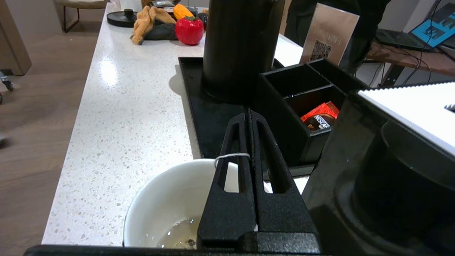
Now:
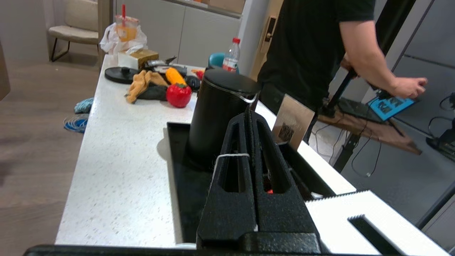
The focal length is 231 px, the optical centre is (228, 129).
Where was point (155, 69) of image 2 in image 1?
[162, 9]
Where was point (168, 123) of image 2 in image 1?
[180, 58]
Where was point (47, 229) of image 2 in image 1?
hidden
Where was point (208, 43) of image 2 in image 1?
out of view
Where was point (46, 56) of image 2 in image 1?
[58, 26]
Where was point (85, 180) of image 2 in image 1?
[90, 118]
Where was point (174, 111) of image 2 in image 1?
[186, 49]
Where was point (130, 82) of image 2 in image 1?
[134, 22]
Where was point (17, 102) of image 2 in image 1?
[40, 74]
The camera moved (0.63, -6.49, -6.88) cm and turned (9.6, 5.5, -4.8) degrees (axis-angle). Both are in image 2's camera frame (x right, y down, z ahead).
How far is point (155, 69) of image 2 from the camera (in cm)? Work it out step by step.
In image 1: (162, 9)
Lens distortion: small
With the camera's turn undone = (162, 9) rotated by (-9.6, -5.5, 4.8) degrees = (151, 46)
Parallax in y = 46 - 69 = -23 px
Pixels from centre = 46 - 129 = -83 px
Depth = (focal length * move down - pixels from centre * move ahead) / parallax = (231 * (-6.49) - (-83) * (-6.88)) / (-23) = (-1499.19 - 571.04) / (-23) = -2070.23 / (-23) = 90.0 cm
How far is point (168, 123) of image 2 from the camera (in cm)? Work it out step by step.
In image 1: (180, 58)
Lens distortion: small
With the camera's turn undone = (180, 58) rotated by (-9.6, -5.5, 4.8) degrees = (163, 93)
Parallax in y = 93 - 123 = -30 px
Pixels from centre = 93 - 129 = -36 px
Depth = (focal length * move down - pixels from centre * move ahead) / parallax = (231 * (-6.49) - (-36) * (-6.88)) / (-30) = (-1499.19 - 247.68) / (-30) = -1746.87 / (-30) = 58.2 cm
